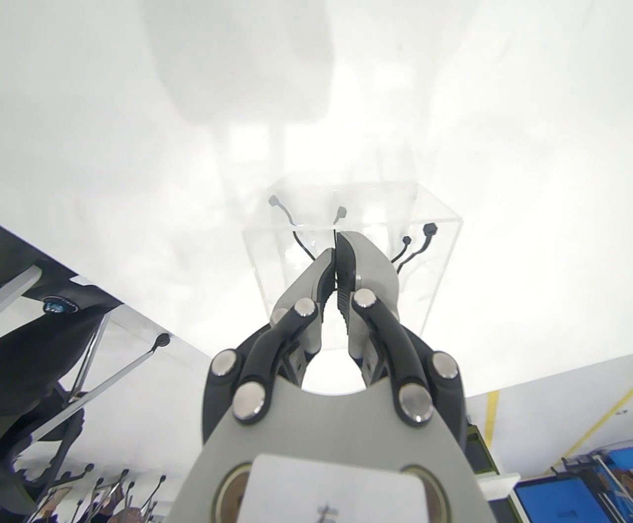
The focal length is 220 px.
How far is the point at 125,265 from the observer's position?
0.512ft

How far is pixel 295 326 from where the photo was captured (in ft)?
0.27

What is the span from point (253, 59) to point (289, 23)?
2.0 centimetres

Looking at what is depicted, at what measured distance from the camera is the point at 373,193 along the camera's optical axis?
13.5 cm

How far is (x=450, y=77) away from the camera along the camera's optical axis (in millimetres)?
104

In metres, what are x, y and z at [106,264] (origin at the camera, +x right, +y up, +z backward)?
(-0.161, -0.014, -0.155)

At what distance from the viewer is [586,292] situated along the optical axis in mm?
202

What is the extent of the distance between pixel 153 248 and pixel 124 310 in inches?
53.56

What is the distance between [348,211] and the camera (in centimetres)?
14.2

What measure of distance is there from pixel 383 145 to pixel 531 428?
13.291 feet

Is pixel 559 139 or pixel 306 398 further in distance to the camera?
pixel 559 139

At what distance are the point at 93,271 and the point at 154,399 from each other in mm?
2186

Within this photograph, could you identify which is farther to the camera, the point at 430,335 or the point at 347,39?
the point at 430,335

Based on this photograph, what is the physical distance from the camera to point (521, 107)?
112mm

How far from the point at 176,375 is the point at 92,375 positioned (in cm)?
52.4

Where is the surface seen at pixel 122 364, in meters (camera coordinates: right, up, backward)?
(-1.320, -0.745, -1.368)

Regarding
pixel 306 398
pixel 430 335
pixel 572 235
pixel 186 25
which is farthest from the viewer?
pixel 430 335

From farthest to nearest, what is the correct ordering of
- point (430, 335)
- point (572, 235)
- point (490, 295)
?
1. point (430, 335)
2. point (490, 295)
3. point (572, 235)

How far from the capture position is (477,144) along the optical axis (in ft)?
0.40

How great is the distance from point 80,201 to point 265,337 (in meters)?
0.15

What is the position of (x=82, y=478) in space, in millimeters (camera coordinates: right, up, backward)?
(-2834, -2616, -2404)

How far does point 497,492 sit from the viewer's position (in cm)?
142.6

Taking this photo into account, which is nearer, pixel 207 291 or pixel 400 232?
pixel 400 232
